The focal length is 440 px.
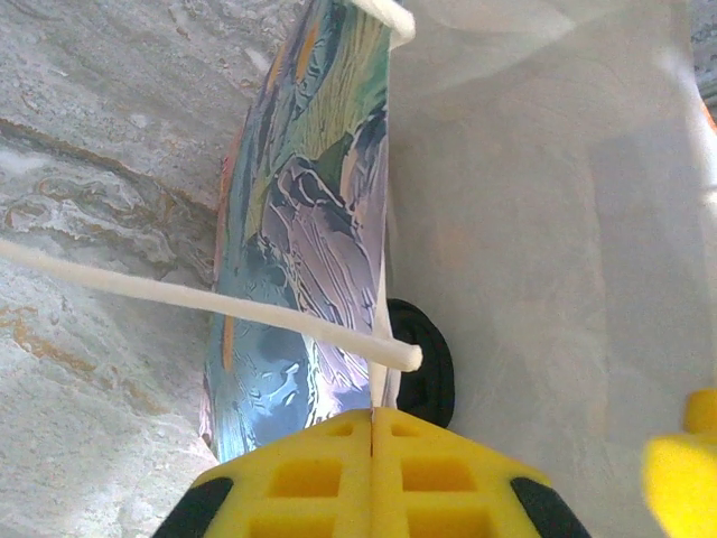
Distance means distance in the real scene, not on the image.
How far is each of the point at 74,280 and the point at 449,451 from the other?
28.3cm

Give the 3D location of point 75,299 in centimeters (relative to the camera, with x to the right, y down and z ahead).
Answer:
(-18.4, 1.9, 27.8)

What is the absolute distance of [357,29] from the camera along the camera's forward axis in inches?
4.13

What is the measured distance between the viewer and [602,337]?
0.191 m

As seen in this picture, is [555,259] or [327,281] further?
[555,259]

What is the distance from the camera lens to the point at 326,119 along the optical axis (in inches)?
4.49

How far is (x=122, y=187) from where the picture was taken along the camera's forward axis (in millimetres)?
301

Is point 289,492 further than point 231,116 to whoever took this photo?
No

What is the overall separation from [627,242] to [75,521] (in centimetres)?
33.9

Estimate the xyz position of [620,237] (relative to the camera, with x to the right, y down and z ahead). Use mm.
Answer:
(112, -14, 191)

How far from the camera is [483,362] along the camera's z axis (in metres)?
0.247

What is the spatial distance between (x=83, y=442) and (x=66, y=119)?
20.9 cm

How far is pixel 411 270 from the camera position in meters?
0.307

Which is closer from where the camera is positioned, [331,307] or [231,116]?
[331,307]

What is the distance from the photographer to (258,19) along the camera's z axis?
0.372 metres

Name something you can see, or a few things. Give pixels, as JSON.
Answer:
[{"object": "white cord handle", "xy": [202, 300]}]

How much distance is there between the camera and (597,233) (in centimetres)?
20.0

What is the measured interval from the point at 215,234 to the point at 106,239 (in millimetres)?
71
